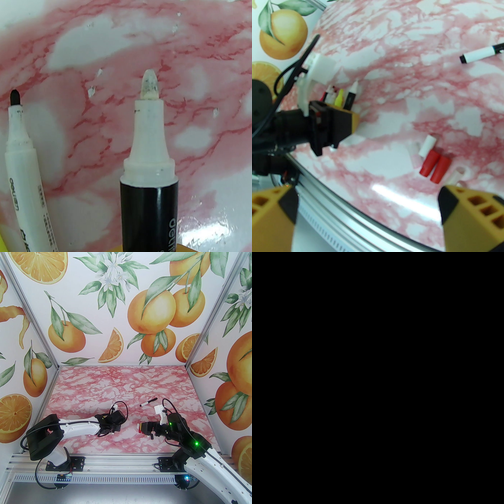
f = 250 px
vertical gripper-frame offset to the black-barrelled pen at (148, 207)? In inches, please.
up by 1.7 inches

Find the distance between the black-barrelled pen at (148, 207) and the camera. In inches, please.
~2.1 inches

